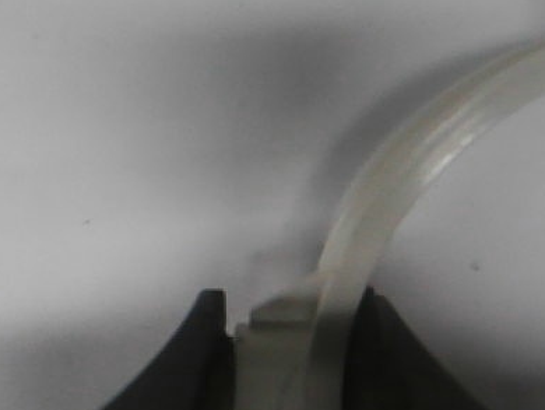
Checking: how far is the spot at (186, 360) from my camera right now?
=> 98 mm or so.
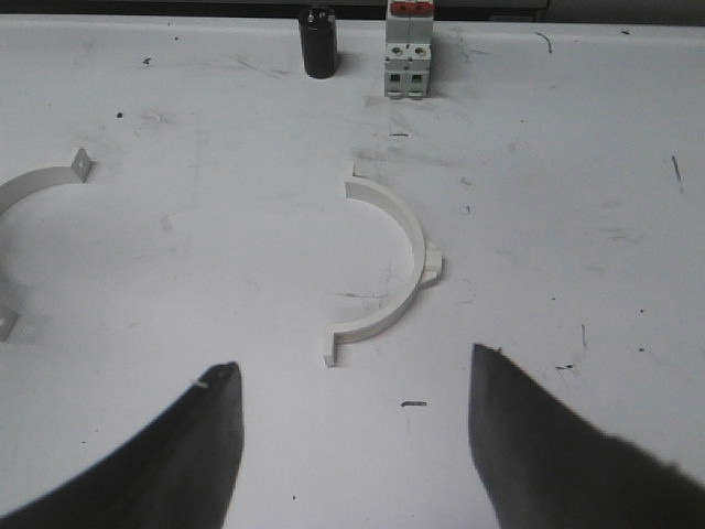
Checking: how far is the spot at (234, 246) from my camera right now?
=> 395 mm or so.
